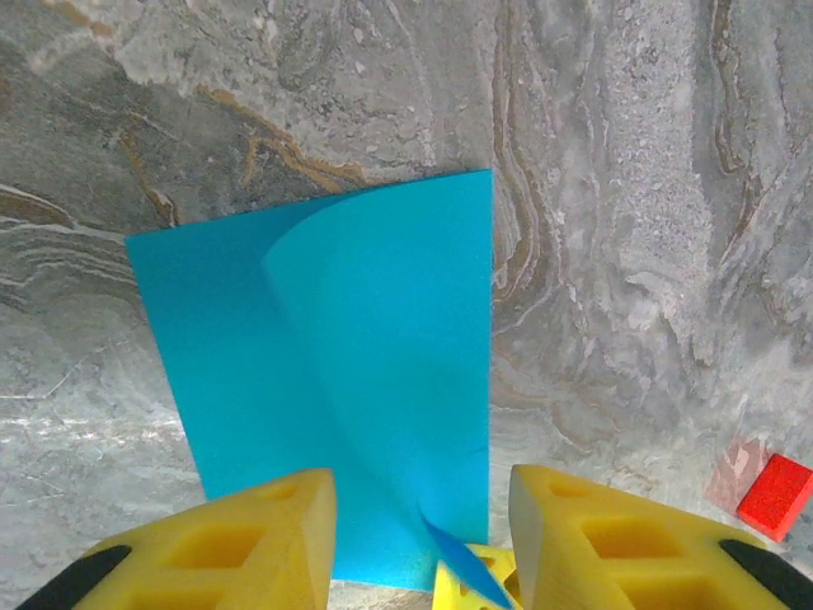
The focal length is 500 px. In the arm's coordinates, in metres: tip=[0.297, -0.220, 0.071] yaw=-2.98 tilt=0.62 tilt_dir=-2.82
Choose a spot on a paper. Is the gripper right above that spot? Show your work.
Paper: at (320, 327)
Going straight down, the gripper lands at: (301, 375)
Error right in the picture ≈ 0.007 m
Error up in the picture ≈ 0.013 m
Picture right, in the arm's axes = (cos(yaw), sin(yaw)) = (cos(-2.98), sin(-2.98)) = (-0.987, -0.161)
Picture up, in the arm's axes = (-sin(yaw), cos(yaw)) = (0.161, -0.987)
Move = error right · picture right + error up · picture up = 0.007 · (-0.987, -0.161) + 0.013 · (0.161, -0.987) = (-0.005, -0.014) m
Target = tip + move = (0.297, -0.220) + (-0.005, -0.014) = (0.292, -0.234) m
Distance to move = √((-0.005)² + (-0.014)²) = 0.015 m
Lined up (within 0.02 m)? 0.015 < 0.02, so yes
